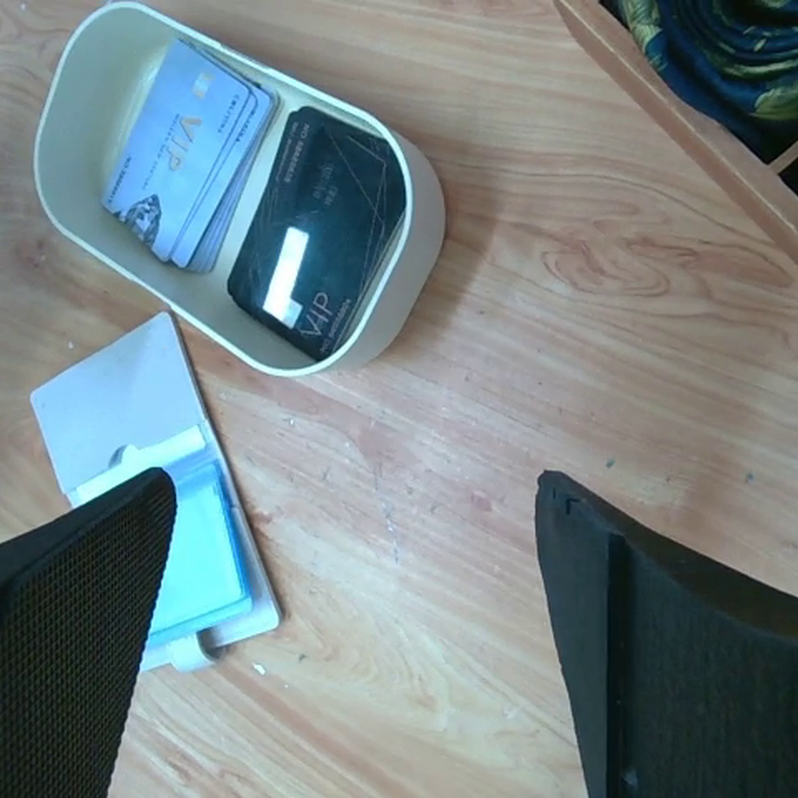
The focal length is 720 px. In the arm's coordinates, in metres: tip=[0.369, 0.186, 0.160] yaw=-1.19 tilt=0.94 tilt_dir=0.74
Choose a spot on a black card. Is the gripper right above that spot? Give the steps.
Black card: at (328, 216)
Going straight down, the gripper lands at: (524, 441)
Gap right in the picture ≈ -0.078 m
Gap up in the picture ≈ 0.090 m
Picture right, in the arm's axes = (cos(yaw), sin(yaw)) = (cos(-1.19), sin(-1.19)) = (0.372, -0.928)
Picture up, in the arm's axes = (-sin(yaw), cos(yaw)) = (0.928, 0.372)
Move = gap right × picture right + gap up × picture up = -0.078 × (0.372, -0.928) + 0.090 × (0.928, 0.372) = (0.055, 0.106) m
Goal = tip + move = (0.369, 0.186) + (0.055, 0.106) = (0.424, 0.292) m
Length of the move = √(0.055² + 0.106²) = 0.119 m
Lined up (within 0.02 m)? 0.119 ≥ 0.02, so no
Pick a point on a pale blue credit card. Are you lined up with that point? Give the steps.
Pale blue credit card: at (185, 125)
Going straight down, the gripper lands at: (524, 441)
Gap right in the picture ≈ -0.151 m
Gap up in the picture ≈ 0.138 m
Picture right, in the arm's axes = (cos(yaw), sin(yaw)) = (cos(-1.19), sin(-1.19)) = (0.372, -0.928)
Picture up, in the arm's axes = (-sin(yaw), cos(yaw)) = (0.928, 0.372)
Move = gap right × picture right + gap up × picture up = -0.151 × (0.372, -0.928) + 0.138 × (0.928, 0.372) = (0.072, 0.191) m
Goal = tip + move = (0.369, 0.186) + (0.072, 0.191) = (0.441, 0.377) m
Length of the move = √(0.072² + 0.191²) = 0.204 m
Lined up (within 0.02 m)? 0.204 ≥ 0.02, so no
